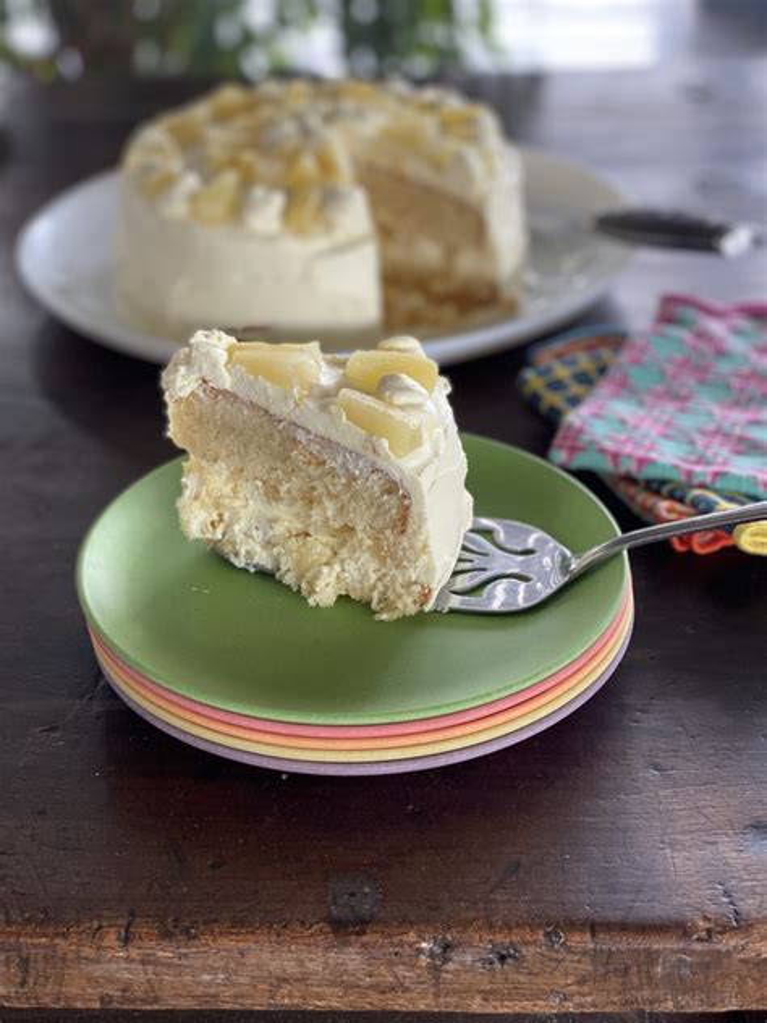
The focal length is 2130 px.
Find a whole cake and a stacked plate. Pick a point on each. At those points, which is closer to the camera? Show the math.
Whole cake: at (317, 209), depth ≈ 105.8 cm
Stacked plate: at (340, 651), depth ≈ 79.7 cm
Comparison: 79.7 < 105.8
Closer: stacked plate
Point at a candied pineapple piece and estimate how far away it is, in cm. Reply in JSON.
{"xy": [389, 366], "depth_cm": 82.5}
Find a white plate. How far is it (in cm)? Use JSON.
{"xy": [546, 300], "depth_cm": 109.4}
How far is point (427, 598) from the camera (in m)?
0.816
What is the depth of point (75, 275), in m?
1.137
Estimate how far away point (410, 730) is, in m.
0.764
